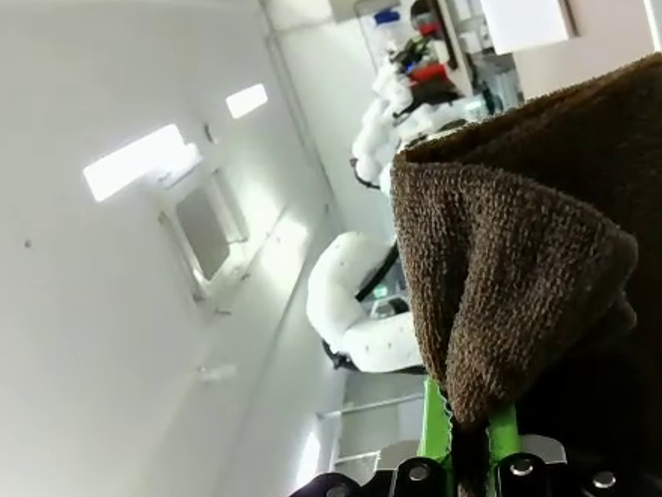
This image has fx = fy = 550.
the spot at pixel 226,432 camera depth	285 centimetres.
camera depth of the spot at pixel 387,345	109 centimetres.
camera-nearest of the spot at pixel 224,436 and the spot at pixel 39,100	The spot at pixel 39,100.
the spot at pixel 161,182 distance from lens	297 centimetres.
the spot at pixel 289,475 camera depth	334 centimetres.
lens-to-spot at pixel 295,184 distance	525 centimetres.
